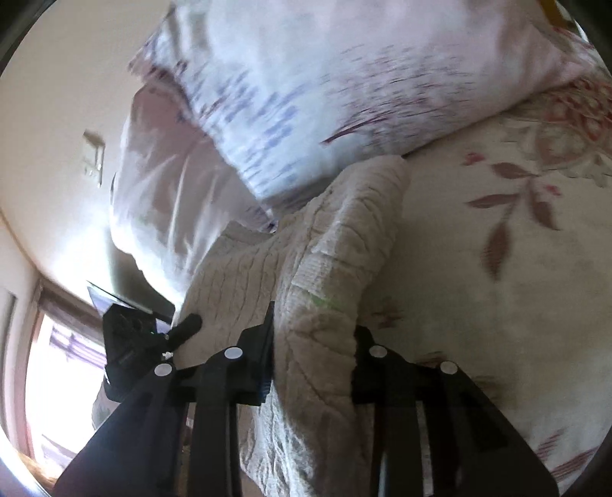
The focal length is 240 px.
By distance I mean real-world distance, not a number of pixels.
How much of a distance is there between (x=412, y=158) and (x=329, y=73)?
4.24 inches

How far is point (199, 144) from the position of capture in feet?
0.946

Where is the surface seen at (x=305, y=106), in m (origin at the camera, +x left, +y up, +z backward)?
(0.000, 0.121, -0.174)

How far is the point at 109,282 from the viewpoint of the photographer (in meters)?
0.838

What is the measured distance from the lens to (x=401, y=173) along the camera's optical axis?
110 mm

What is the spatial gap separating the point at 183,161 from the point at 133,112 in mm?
130

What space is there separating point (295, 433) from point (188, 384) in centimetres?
4.0

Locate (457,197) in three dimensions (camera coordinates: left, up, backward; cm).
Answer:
(-10.9, 3.7, -14.2)

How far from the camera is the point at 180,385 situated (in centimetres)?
6.4

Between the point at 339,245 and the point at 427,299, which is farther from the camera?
the point at 427,299

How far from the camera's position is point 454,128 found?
14.5cm

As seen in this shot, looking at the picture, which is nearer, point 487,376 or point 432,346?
point 487,376

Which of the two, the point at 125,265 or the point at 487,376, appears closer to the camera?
the point at 487,376

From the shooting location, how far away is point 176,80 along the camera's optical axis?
0.229m

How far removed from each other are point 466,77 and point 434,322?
169 mm

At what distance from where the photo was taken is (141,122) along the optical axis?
0.254 metres

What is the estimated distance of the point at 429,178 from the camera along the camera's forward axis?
0.170 metres

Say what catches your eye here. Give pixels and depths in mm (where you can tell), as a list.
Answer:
- bright window (61, 363)
- bedspread (497, 268): 100 mm
- pillow (325, 88): 156 mm
